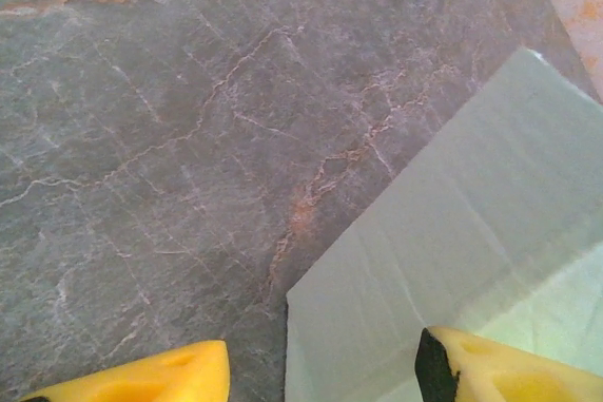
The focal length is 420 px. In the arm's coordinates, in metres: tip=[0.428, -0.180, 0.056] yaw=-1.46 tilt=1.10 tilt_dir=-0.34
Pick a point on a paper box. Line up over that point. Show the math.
Paper box: pixel (514, 204)
Spot straight below the gripper: (237, 363)
Error right in the picture: about 0.017 m
Error up in the picture: about 0.025 m
Picture right, in the arm's axes = (cos(yaw), sin(yaw)) = (cos(-1.46), sin(-1.46)) = (0.111, -0.994)
Picture up, in the arm's axes = (-sin(yaw), cos(yaw)) = (0.994, 0.111)
Move = error right * picture right + error up * picture up = 0.017 * (0.111, -0.994) + 0.025 * (0.994, 0.111) = (0.027, -0.014) m
New position = tip + move = (0.428, -0.180) + (0.027, -0.014) = (0.455, -0.194) m
Length of the move = sqrt(0.027^2 + (-0.014)^2) = 0.030 m
Already lined up (within 0.02 m)? 0.030 >= 0.02, so no
